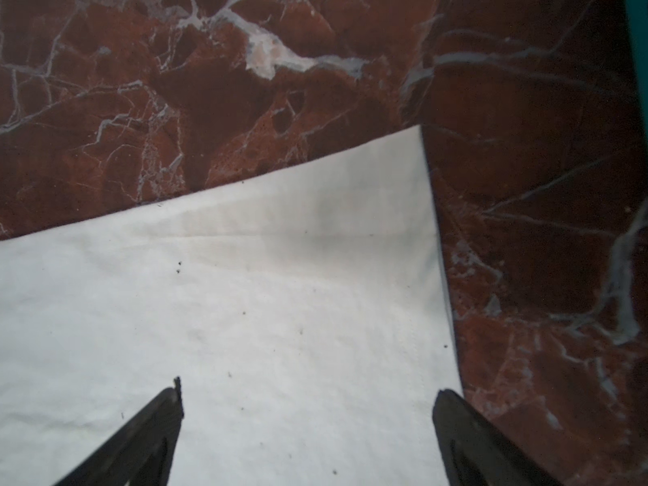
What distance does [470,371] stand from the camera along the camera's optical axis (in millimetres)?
133

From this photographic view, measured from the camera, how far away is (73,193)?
0.551 feet

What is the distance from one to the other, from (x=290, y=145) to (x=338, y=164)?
28 millimetres

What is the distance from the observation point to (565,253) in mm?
125

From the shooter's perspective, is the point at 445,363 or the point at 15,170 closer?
the point at 445,363

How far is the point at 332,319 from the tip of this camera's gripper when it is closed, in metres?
0.05

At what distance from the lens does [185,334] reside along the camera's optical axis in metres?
0.16

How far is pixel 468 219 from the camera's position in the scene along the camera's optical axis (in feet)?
0.43

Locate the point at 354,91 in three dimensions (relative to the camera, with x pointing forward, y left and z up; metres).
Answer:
(0.137, -0.014, 0.070)

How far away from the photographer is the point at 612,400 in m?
0.12

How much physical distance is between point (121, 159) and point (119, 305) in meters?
0.09

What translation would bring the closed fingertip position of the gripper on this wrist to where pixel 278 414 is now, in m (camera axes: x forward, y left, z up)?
(0.055, 0.017, -0.037)

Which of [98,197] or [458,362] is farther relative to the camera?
[98,197]

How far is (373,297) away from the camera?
0.14 metres

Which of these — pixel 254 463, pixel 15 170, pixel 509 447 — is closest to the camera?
pixel 509 447

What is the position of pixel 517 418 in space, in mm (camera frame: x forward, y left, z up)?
(130, -87, -75)

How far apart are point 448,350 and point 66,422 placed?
246mm

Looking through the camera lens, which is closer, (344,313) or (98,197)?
(344,313)

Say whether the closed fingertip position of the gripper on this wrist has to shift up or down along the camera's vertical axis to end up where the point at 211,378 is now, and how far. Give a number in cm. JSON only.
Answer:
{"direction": "down", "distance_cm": 2.3}

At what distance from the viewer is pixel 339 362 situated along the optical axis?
0.466ft

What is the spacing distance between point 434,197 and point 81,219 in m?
0.21

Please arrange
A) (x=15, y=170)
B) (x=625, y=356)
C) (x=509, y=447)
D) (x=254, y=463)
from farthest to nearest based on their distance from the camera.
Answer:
(x=15, y=170), (x=254, y=463), (x=625, y=356), (x=509, y=447)

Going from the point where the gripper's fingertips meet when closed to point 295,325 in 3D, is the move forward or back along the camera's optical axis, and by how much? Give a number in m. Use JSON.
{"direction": "forward", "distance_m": 0.052}

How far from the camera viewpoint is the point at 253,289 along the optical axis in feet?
0.49

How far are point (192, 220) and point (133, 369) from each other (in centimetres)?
9.7

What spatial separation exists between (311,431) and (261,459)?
0.114ft

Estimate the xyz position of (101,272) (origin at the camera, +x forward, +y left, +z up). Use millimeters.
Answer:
(165, 143, -18)
